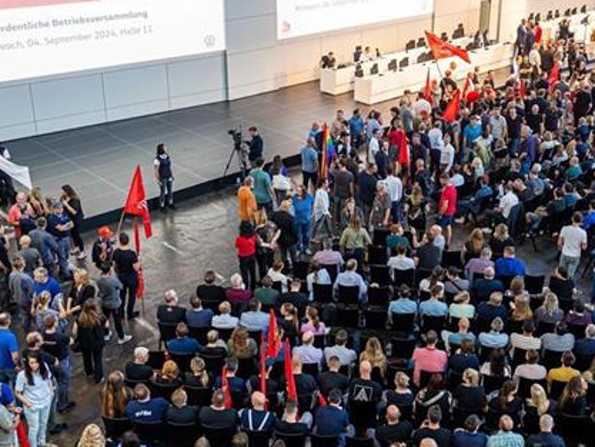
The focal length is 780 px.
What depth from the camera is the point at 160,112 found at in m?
20.7

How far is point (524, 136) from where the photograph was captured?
15.2m

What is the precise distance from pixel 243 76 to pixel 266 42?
1.17 m

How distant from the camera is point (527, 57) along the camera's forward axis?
23947 millimetres

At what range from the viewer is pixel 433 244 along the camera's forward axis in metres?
11.3

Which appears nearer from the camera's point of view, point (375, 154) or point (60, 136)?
point (375, 154)

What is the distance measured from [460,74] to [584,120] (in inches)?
292

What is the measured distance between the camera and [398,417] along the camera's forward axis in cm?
778

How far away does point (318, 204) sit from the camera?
1301cm

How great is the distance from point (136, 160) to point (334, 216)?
5292 millimetres

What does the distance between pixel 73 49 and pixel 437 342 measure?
12.6 m

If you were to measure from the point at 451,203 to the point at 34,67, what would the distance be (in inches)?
416

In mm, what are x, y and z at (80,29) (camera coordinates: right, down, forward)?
(-5110, -4573, 18422)

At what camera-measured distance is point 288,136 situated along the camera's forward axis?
19.0 metres

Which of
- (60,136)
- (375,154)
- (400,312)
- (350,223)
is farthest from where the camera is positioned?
(60,136)

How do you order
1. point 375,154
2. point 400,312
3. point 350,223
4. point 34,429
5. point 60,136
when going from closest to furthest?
point 34,429
point 400,312
point 350,223
point 375,154
point 60,136

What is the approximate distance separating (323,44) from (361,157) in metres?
9.94

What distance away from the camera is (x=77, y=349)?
10341 mm

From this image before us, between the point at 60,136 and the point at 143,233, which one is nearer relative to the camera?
the point at 143,233

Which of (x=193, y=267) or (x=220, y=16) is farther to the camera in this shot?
(x=220, y=16)

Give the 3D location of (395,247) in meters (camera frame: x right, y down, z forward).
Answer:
(1.45, 0.36, 11.35)

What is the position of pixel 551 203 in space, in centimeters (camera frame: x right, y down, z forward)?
(434, -34, 1317)

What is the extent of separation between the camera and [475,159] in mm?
14355
